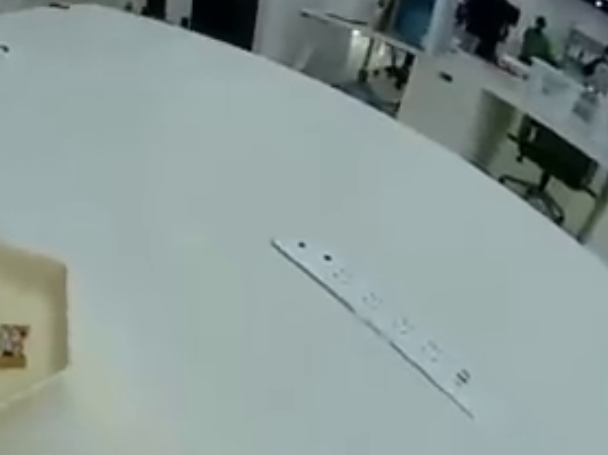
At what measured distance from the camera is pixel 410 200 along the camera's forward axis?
0.724 m

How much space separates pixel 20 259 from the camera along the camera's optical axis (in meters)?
0.358

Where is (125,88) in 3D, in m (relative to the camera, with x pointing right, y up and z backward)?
(-0.336, 0.285, -0.837)

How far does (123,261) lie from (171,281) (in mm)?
56

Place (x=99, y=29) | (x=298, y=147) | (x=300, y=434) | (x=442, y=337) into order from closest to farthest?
(x=300, y=434)
(x=442, y=337)
(x=298, y=147)
(x=99, y=29)

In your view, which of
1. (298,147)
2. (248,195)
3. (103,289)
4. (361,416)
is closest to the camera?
(361,416)

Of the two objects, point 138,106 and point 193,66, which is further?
point 193,66

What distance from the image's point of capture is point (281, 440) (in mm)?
327

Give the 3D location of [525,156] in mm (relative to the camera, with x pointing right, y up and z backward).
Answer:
(1556, 517, -2895)

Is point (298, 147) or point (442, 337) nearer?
point (442, 337)

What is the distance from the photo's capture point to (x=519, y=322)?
0.547 meters

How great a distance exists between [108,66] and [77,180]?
52.5 centimetres

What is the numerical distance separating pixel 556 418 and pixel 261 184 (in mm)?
481

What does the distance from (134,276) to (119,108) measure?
44.6 centimetres

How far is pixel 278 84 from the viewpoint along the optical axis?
3.468ft

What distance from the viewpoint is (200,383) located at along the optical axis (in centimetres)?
34.7

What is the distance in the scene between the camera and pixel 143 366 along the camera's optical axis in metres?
0.343

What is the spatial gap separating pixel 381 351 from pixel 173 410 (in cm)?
21.2

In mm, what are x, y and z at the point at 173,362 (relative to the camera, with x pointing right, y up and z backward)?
(-105, -111, -356)

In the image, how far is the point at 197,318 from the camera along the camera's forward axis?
0.404 meters

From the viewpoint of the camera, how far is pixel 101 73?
89.1 centimetres

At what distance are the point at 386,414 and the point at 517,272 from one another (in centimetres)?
38.6
